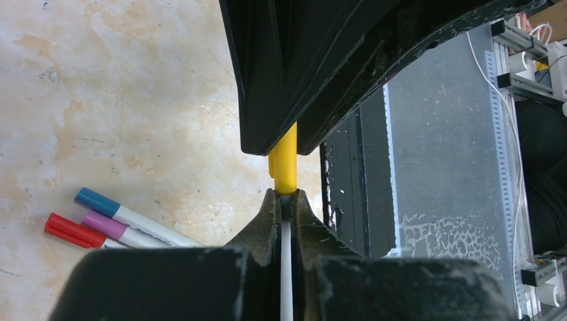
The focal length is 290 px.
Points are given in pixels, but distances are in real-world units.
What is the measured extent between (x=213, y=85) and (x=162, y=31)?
0.067 metres

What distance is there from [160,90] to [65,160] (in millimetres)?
96

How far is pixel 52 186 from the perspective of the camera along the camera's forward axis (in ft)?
0.713

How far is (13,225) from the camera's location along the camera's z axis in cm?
20.4

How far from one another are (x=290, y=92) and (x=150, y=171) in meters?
0.195

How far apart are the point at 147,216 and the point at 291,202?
17.9 cm

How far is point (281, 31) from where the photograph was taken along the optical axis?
10.5 cm

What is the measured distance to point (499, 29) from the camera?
2.158ft

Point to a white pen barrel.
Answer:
[286, 268]

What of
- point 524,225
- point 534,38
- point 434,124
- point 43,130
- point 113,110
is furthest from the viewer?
point 534,38

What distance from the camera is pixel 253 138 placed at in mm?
125

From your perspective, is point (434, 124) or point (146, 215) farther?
point (434, 124)

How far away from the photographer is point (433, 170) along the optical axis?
1.575 feet

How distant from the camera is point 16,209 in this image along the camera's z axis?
0.205 m

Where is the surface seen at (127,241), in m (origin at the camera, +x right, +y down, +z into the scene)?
(-0.131, 0.066, 0.233)

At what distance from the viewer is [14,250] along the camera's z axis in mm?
202

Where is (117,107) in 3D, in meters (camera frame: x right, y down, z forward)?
(-0.147, -0.046, 0.247)

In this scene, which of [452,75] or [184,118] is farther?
[452,75]
